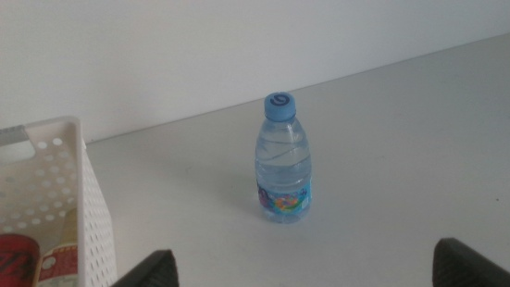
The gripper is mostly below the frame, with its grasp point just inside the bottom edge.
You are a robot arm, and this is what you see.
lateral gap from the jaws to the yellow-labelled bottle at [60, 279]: 0.206 meters to the left
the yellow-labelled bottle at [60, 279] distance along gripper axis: 0.204 meters
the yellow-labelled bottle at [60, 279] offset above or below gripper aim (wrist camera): 0.148 meters down
